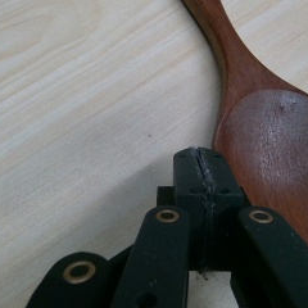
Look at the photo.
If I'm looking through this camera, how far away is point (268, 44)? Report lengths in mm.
I'd estimate 151 millimetres.
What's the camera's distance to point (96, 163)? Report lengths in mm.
Point (96, 163) sits about 123 millimetres away.
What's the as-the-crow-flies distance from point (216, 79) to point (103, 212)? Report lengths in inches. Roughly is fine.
That's roughly 3 inches.
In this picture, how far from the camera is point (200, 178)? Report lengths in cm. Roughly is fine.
Around 8 centimetres.
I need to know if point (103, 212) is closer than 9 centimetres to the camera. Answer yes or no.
No
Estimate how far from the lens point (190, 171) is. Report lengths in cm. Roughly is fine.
Estimated at 9 centimetres.
